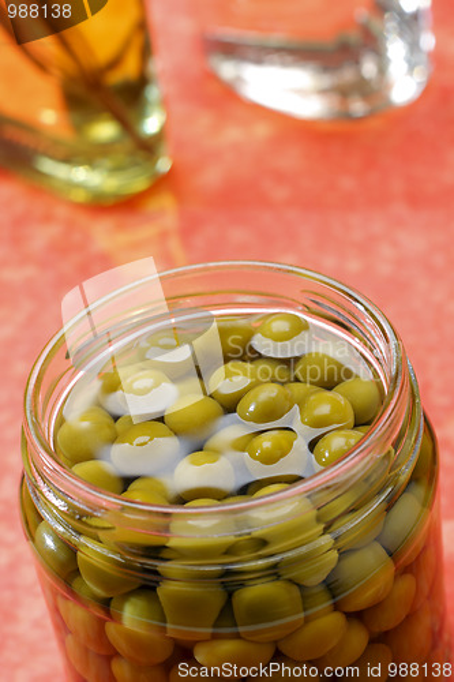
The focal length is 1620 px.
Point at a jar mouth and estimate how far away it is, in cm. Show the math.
Pixel: (289, 493)
Edges: (27, 435), (404, 359)
Size in pixels = √((404 − 27)² + (435 − 359)²) = 385 px
Physical size ≈ 6.6 cm
Distance = focal length × physical size / size in pixels = 1620 × 6.6 / 385 = 27.8 cm
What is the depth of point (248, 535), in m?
0.27
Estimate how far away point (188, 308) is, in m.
0.32
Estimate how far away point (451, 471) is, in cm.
38.1
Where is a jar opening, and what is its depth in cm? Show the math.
Pixel: (213, 299)
Edges: (25, 400), (398, 340)
Size in pixels = √((398 − 25)² + (400 − 340)²) = 378 px
Physical size ≈ 7.2 cm
Distance = focal length × physical size / size in pixels = 1620 × 7.2 / 378 = 30.9 cm
